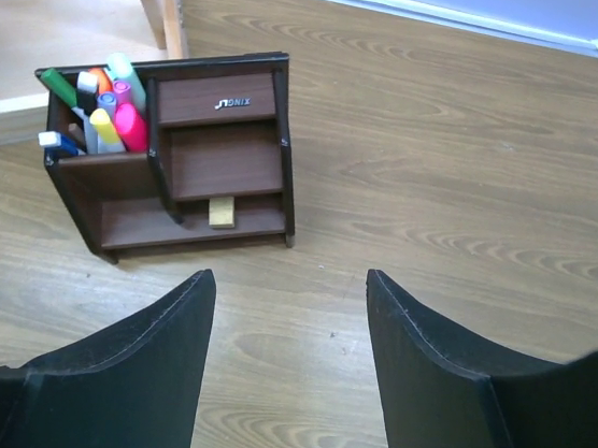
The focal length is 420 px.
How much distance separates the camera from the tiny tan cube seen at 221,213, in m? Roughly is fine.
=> Roughly 0.38 meters from the viewpoint.
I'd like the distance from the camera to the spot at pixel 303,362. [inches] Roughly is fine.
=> Maybe 16 inches.
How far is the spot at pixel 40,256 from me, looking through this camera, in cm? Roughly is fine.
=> About 43 centimeters from the camera.
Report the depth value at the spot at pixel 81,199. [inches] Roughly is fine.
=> It's roughly 14 inches from the lens.
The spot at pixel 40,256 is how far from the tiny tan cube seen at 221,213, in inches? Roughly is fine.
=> Just about 8 inches.
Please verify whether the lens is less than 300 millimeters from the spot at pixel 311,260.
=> no
